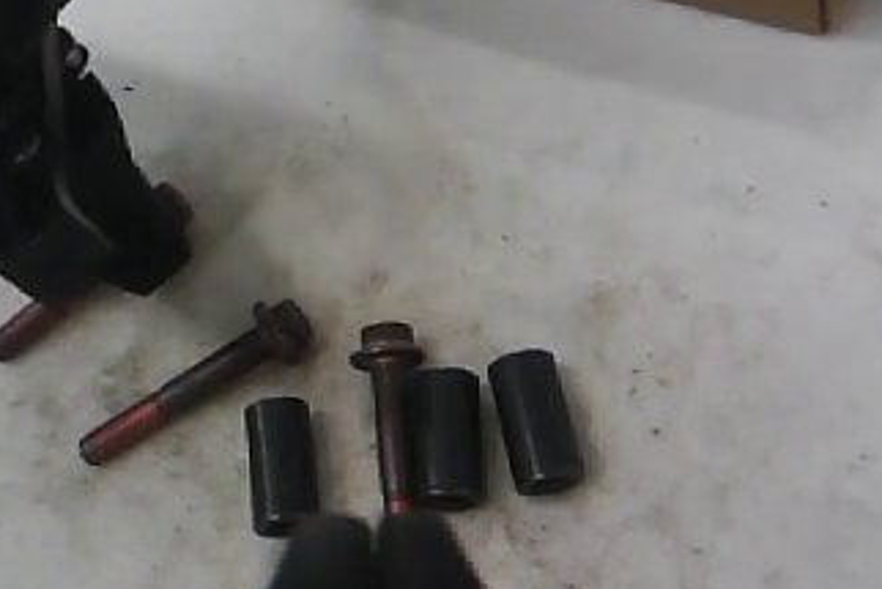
The width across the sleeves works out to 17 mm.
The real-world length of the sleeves comes to approximately 37 mm.
From the lens, the sleeves is about 340 mm away.
